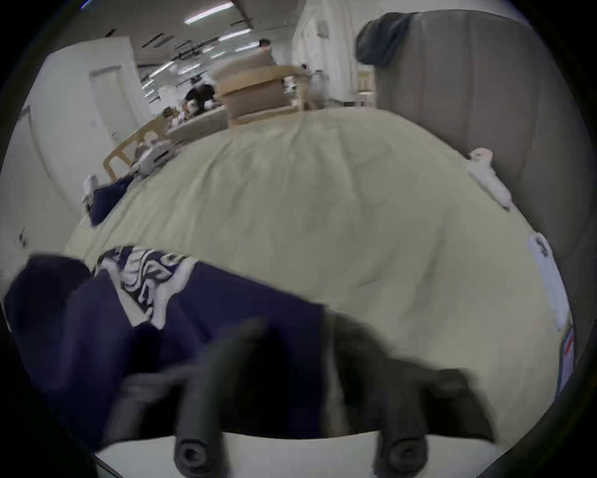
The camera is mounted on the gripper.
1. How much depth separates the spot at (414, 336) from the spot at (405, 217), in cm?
6.4cm
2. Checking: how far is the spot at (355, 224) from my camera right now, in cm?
15.5cm
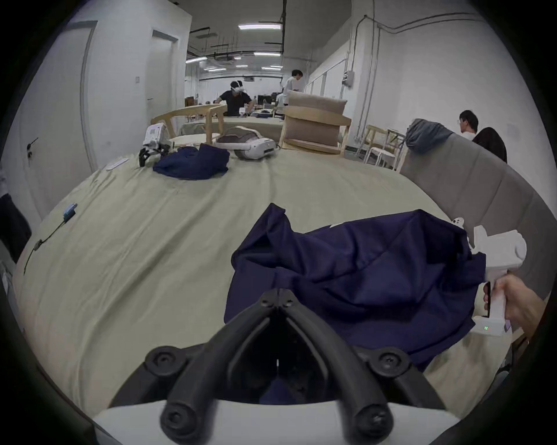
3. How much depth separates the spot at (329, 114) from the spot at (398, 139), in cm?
103.3cm
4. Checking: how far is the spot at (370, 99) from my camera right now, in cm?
241.0cm
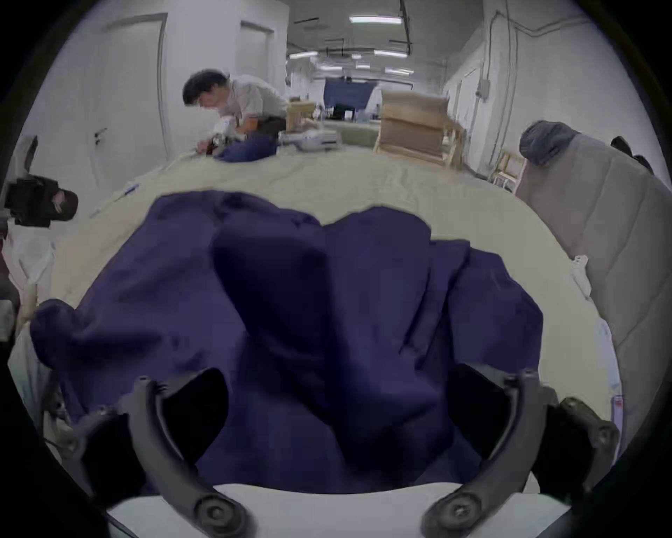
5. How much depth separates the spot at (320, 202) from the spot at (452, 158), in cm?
65.5cm
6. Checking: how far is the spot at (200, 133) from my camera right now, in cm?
163.1cm
